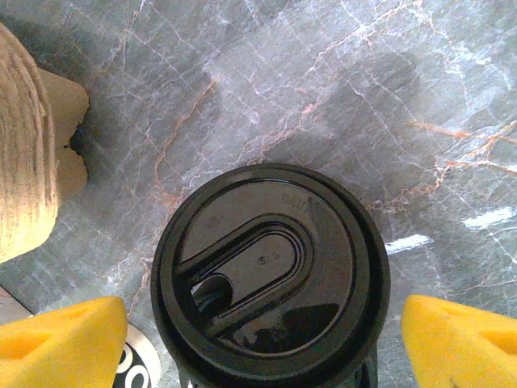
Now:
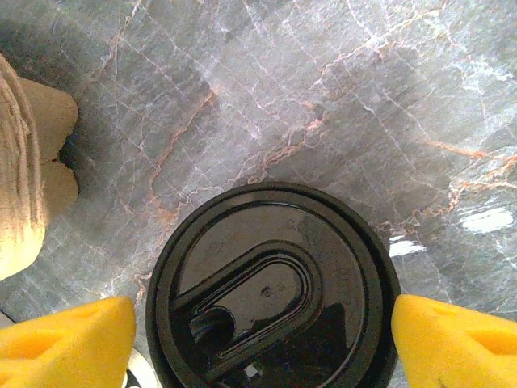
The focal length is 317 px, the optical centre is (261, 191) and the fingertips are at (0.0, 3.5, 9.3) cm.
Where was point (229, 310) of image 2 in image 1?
[227, 277]
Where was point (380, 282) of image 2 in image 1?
[367, 251]
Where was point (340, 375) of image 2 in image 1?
[329, 331]
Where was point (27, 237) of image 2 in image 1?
[41, 214]
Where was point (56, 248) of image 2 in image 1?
[66, 233]
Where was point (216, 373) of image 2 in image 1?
[215, 331]
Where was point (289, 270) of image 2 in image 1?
[284, 240]
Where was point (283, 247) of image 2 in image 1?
[279, 220]
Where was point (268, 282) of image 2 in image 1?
[264, 251]
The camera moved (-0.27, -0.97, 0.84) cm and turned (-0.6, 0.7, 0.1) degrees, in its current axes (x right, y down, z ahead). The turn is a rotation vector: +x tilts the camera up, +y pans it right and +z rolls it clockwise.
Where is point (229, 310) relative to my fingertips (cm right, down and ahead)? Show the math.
Same point in image 1: (227, 277)
Lens distortion: small
Corrected for the turn = (227, 277) rotated by (0.6, -0.7, -0.1) degrees = (223, 274)
Disparity in y = 274 − 310 = -36 px
Pixels from centre = 274 − 191 = 83 px
Depth = (focal length × move down − pixels from centre × move ahead) / disparity = (317 × (-0.97) − 83 × 0.84) / (-36) = (-307.49 − 69.72) / (-36) = -377.21 / (-36) = 10.5 cm
Right of the camera = (x − centre x) × depth / focal length = (229 − 261) × 10.5 / 317 = -1.1 cm
Down from the camera = (y − centre y) × depth / focal length = (310 − 191) × 10.5 / 317 = 3.9 cm
From the fingertips = (right, down, depth) − fingertips = (-1.1, 3.9, 10.5) − (0.0, 3.5, 9.3) = (-1.1, 0.4, 1.2) cm
Would the fingertips close on that exact spot? maybe
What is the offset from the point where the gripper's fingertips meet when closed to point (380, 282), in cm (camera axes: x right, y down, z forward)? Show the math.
Same point in image 1: (367, 251)
Lens distortion: small
Corrected for the turn = (367, 251) rotated by (0.6, -0.7, -0.1) degrees = (363, 247)
Disparity in y = 247 − 282 = -35 px
Pixels from centre = 247 − 191 = 56 px
Depth = (focal length × move down − pixels from centre × move ahead) / disparity = (317 × (-0.97) − 56 × 0.84) / (-35) = (-307.49 − 47.04) / (-35) = -354.53 / (-35) = 10.1 cm
Right of the camera = (x − centre x) × depth / focal length = (380 − 261) × 10.1 / 317 = 3.8 cm
Down from the camera = (y − centre y) × depth / focal length = (282 − 191) × 10.1 / 317 = 2.9 cm
From the fingertips = (right, down, depth) − fingertips = (3.8, 2.9, 10.1) − (0.0, 3.5, 9.3) = (3.8, -0.6, 0.8) cm
Would the fingertips close on that exact spot? maybe
